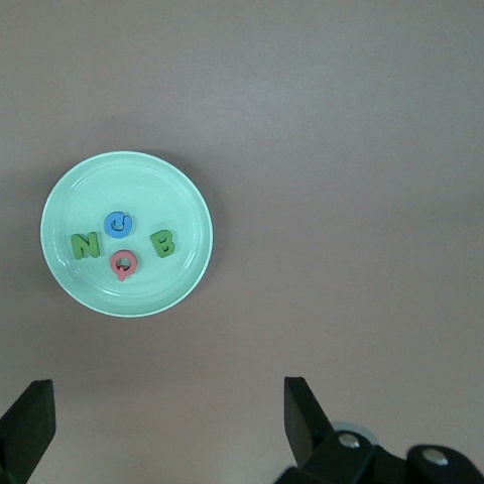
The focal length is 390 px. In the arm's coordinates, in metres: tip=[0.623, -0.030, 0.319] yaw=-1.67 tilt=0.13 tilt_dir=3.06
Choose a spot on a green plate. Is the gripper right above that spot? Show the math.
Green plate: at (162, 224)
Going straight down, the gripper lands at: (182, 229)
Offset right in the image ≈ -0.024 m
Offset up in the image ≈ 0.006 m
Image right, in the arm's axes = (cos(yaw), sin(yaw)) = (cos(-1.67), sin(-1.67)) = (-0.099, -0.995)
Image up, in the arm's axes = (-sin(yaw), cos(yaw)) = (0.995, -0.099)
Move = offset right × image right + offset up × image up = -0.024 × (-0.099, -0.995) + 0.006 × (0.995, -0.099) = (0.008, 0.023) m
New position = tip + move = (0.623, -0.030) + (0.008, 0.023) = (0.631, -0.007) m
Length of the move = √(0.008² + 0.023²) = 0.024 m
Lined up (within 0.02 m)? 0.024 ≥ 0.02, so no
